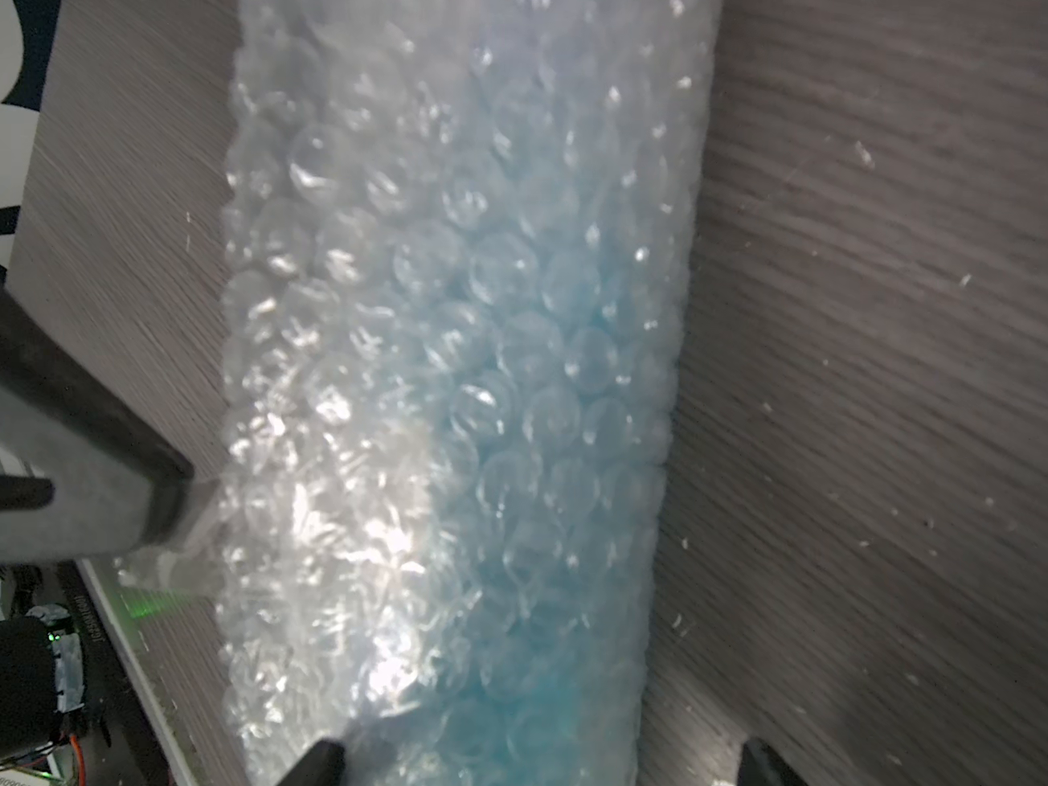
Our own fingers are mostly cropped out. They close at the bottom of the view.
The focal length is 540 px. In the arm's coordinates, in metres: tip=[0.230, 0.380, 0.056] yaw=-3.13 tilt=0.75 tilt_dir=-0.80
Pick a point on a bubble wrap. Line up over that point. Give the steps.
Bubble wrap: at (472, 115)
Spot straight below the gripper: (645, 692)
Offset right in the image ~ 0.005 m, after correcting for the viewing angle (in raw pixels, the point is left of the landing spot)
Offset up in the image ~ 0.091 m
Image right, in the arm's axes = (cos(yaw), sin(yaw)) = (cos(-3.13), sin(-3.13)) = (-1.000, -0.012)
Image up, in the arm's axes = (-sin(yaw), cos(yaw)) = (0.012, -1.000)
Move = offset right * image right + offset up * image up = 0.005 * (-1.000, -0.012) + 0.091 * (0.012, -1.000) = (-0.004, -0.091) m
New position = tip + move = (0.230, 0.380) + (-0.004, -0.091) = (0.226, 0.289) m
Length of the move = sqrt((-0.004)**2 + (-0.091)**2) = 0.091 m
Lined up to begin with (within 0.02 m)? 0.091 >= 0.02, so no
